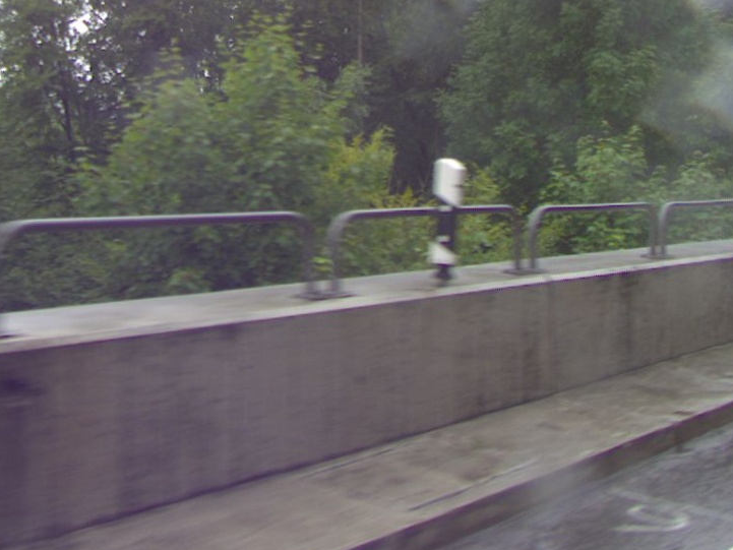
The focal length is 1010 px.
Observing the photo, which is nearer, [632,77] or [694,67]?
[632,77]

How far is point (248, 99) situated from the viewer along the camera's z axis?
14055 mm

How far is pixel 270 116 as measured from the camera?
13.1 m

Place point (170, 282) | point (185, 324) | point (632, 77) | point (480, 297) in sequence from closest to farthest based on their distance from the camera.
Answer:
point (480, 297)
point (170, 282)
point (185, 324)
point (632, 77)

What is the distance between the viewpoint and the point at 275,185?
16.1m

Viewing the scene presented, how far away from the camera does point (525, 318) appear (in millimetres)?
6292

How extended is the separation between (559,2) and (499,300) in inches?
844

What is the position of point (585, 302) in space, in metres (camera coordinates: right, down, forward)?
(1.31, 0.15, 6.92)

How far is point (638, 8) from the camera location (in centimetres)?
2623

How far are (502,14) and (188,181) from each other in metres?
14.4

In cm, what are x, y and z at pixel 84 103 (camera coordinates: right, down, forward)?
(-851, -500, 2978)

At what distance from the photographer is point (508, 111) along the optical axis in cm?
2671

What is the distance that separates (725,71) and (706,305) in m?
17.7

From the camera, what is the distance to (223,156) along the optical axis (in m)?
13.2

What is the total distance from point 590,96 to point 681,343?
18.1m

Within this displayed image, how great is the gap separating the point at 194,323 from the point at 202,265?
10.8 feet

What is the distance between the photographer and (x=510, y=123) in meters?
25.1

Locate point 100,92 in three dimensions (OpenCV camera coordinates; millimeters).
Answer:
(-8847, -5874, 32819)

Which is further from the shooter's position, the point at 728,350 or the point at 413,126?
the point at 413,126

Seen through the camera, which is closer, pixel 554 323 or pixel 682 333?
pixel 554 323

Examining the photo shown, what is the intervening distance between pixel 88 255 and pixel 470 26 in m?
16.9

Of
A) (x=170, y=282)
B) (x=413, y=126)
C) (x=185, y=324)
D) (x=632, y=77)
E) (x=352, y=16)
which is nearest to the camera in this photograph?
(x=170, y=282)

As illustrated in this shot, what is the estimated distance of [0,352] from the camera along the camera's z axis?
1714 cm
